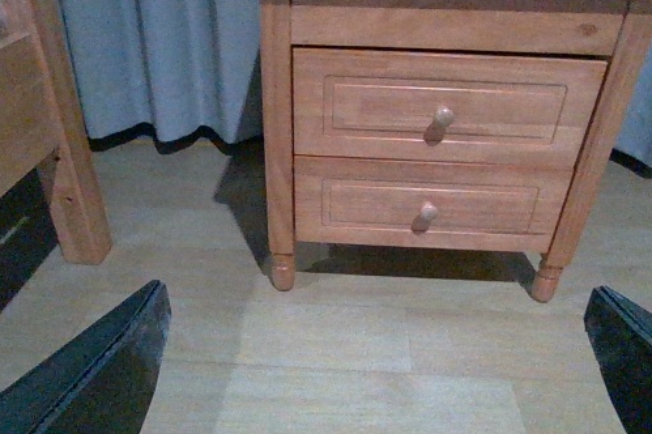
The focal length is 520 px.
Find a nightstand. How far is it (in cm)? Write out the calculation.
Pixel: (450, 75)
Opposite edges: (263, 106), (621, 122)
Span in the image = √((621 − 263)² + (122 − 106)²) = 358 px
Physical span ≈ 41.8 cm
Distance = focal length × physical span ÷ span in the image = 520 × 41.8 ÷ 358 = 60.7 cm
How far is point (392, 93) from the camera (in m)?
0.604
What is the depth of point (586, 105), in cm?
59.9
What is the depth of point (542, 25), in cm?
55.8
